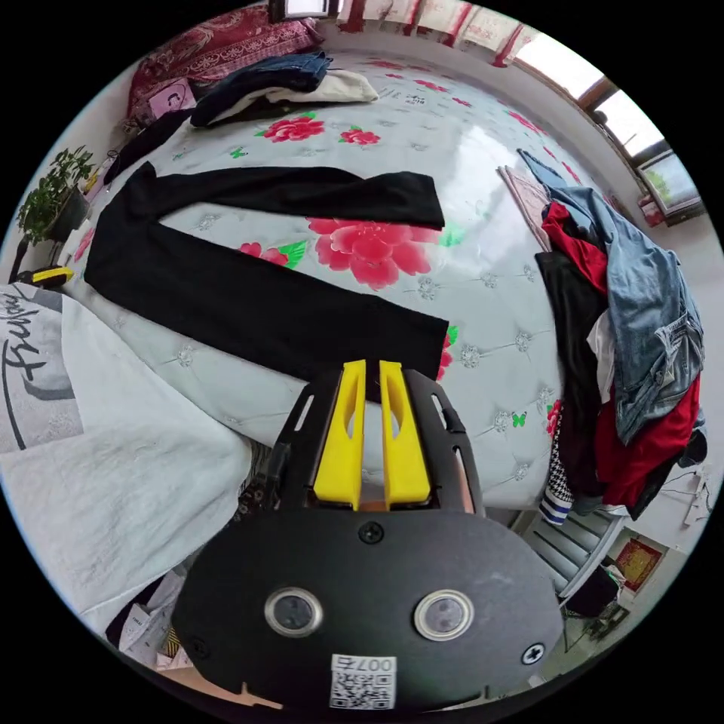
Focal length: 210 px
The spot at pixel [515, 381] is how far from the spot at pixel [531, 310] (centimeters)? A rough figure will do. 15cm or so.
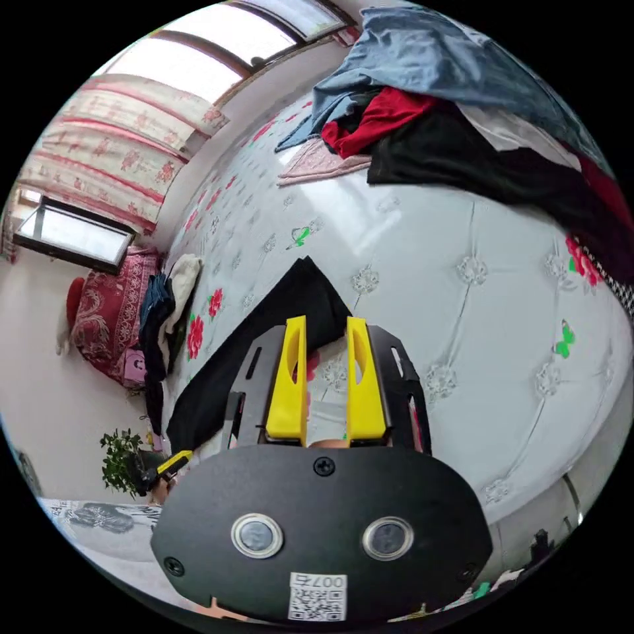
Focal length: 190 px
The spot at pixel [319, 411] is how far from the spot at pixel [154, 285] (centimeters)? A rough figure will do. 79cm or so.
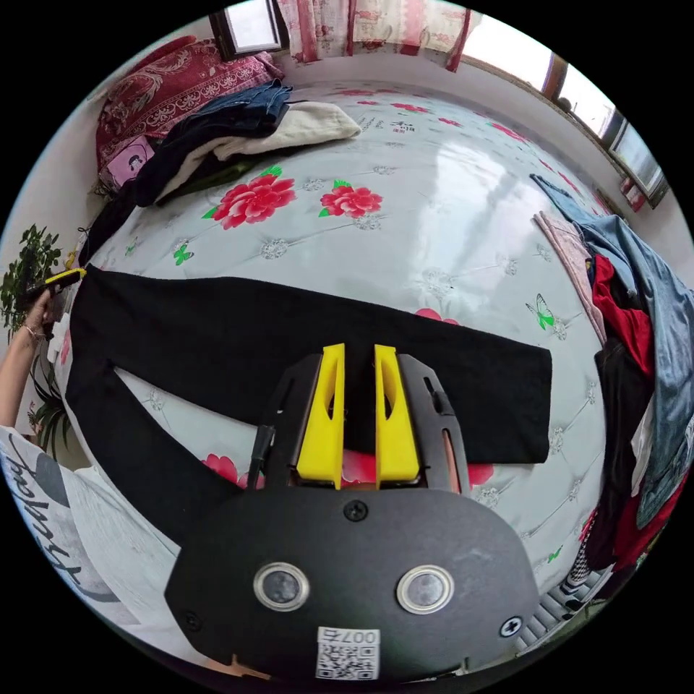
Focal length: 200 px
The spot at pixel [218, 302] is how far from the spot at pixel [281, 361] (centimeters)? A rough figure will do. 12cm or so.
